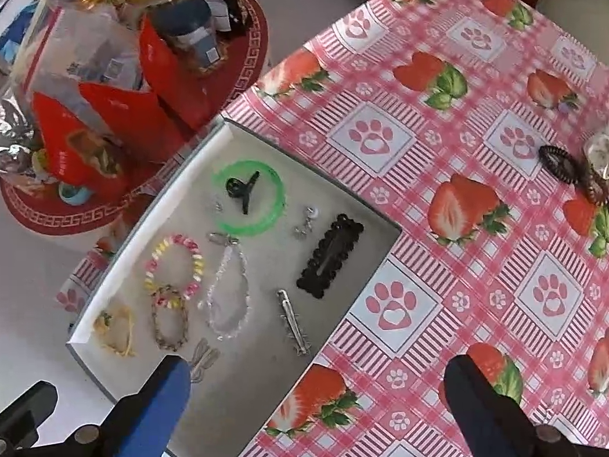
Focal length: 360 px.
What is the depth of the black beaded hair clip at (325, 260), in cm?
33.9
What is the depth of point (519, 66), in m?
0.38
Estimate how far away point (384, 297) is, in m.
0.33
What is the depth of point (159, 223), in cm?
35.0
